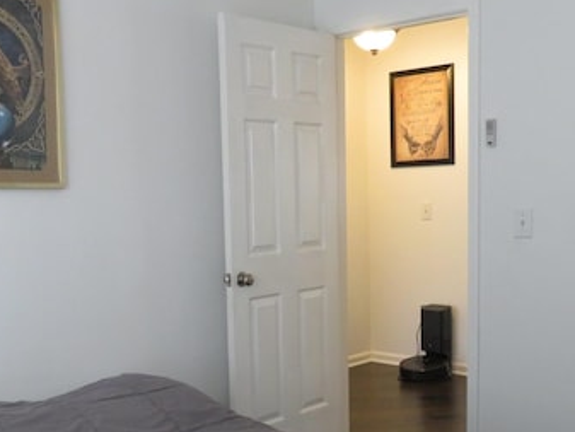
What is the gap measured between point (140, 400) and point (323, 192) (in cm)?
157

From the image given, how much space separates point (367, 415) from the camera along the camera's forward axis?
4370 millimetres

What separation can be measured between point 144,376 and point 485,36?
198 cm

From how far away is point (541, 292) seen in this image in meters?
3.16

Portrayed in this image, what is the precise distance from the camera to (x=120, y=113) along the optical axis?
3.09 metres

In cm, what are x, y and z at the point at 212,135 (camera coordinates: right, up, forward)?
(-33, 35, 344)

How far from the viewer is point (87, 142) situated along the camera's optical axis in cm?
298

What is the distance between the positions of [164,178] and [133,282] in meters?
0.46

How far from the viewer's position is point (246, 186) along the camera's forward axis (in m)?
3.39

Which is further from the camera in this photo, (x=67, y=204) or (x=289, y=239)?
(x=289, y=239)

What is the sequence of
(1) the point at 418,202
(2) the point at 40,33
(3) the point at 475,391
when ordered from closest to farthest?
(2) the point at 40,33 → (3) the point at 475,391 → (1) the point at 418,202

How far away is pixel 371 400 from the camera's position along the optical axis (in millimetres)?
4712

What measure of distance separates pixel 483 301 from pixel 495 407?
469 mm

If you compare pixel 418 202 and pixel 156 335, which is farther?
pixel 418 202

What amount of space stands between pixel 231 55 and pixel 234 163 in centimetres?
45

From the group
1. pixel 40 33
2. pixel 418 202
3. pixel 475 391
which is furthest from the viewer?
pixel 418 202

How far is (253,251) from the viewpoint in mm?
3425

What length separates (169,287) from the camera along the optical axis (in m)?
3.25

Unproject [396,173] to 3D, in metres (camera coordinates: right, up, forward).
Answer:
(0.80, 0.31, 5.68)

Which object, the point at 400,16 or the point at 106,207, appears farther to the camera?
the point at 400,16

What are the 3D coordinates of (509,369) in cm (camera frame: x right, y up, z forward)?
(95, -66, 326)

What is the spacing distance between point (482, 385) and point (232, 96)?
1660 millimetres

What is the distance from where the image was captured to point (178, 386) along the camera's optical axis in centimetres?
270
